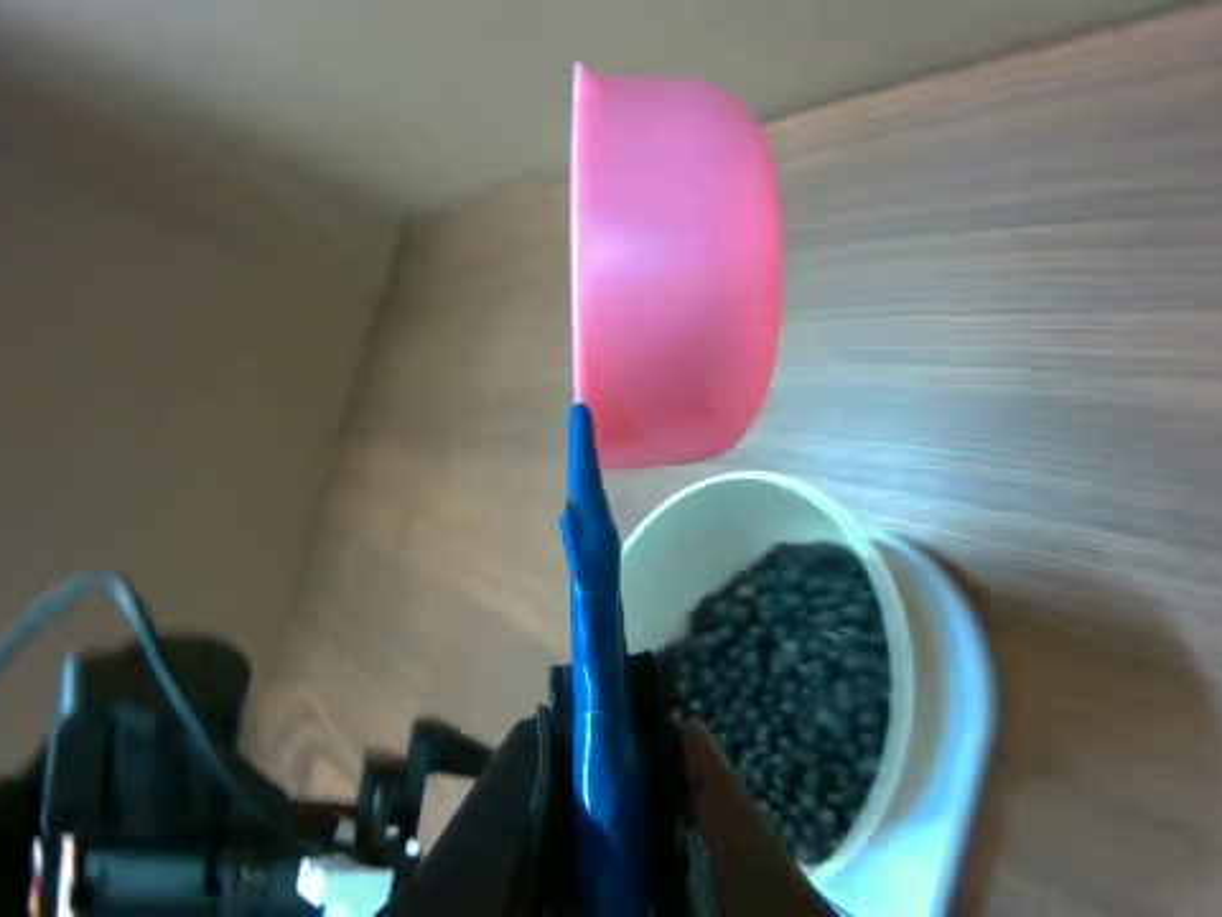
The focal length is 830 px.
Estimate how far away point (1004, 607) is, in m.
0.349
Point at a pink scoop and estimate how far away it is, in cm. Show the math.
Location: (678, 207)
Endpoints: (677, 80), (677, 462)
Apparent size = 462 - 80 = 382 px
True size: about 6.5 cm
Distance = focal length * true size / apparent size = 830 * 6.5 / 382 = 14.1 cm
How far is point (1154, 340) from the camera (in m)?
0.330
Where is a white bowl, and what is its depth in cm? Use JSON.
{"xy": [752, 510], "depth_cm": 36.4}
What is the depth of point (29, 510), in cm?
83.2
